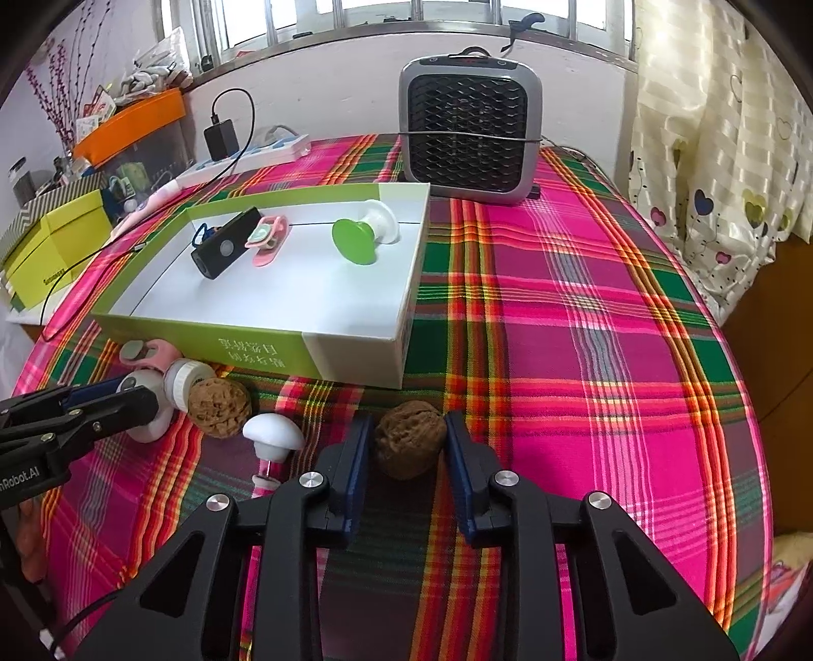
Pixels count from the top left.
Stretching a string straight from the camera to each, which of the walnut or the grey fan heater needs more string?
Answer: the grey fan heater
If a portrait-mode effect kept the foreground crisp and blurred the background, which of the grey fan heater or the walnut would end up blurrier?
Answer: the grey fan heater
